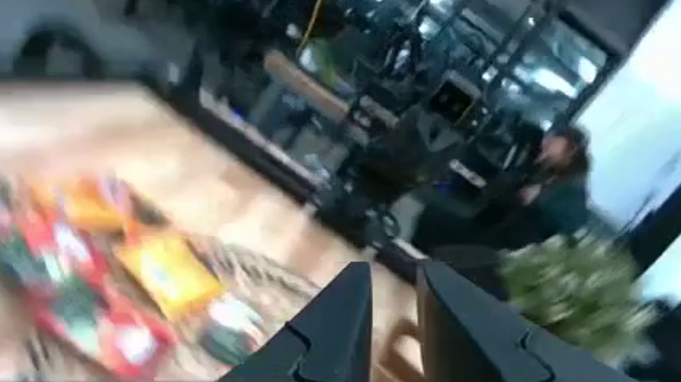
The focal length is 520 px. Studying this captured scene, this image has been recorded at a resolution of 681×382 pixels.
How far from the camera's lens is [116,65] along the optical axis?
26.95 inches

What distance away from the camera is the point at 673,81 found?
3932mm

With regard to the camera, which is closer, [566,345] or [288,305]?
[566,345]

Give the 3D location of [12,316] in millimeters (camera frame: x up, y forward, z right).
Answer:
(-68, 281, -177)

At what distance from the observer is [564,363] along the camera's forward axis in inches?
2.47

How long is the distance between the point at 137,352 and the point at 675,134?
459.6cm

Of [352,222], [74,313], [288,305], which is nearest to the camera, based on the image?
[74,313]

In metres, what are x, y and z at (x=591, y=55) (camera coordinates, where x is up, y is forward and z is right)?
(1.073, 4.065, 1.987)

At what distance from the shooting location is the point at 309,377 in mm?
61

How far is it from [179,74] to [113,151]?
1.068ft

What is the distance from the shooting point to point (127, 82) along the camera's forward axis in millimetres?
698

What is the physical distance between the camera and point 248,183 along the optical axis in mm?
661

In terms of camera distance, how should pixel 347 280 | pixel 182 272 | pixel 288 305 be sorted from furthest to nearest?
pixel 288 305 → pixel 182 272 → pixel 347 280

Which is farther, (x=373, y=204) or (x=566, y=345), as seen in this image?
(x=373, y=204)

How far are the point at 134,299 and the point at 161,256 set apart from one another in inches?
2.04

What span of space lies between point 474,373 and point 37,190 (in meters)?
0.393

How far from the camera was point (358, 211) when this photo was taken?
30.76 inches

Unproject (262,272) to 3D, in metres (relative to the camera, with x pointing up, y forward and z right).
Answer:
(-0.077, 0.492, -0.073)

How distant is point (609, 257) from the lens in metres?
0.651

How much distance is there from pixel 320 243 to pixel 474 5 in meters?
3.945

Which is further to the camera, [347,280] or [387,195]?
[387,195]

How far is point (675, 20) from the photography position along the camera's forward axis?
3.865 metres

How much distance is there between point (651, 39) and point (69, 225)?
455.6cm
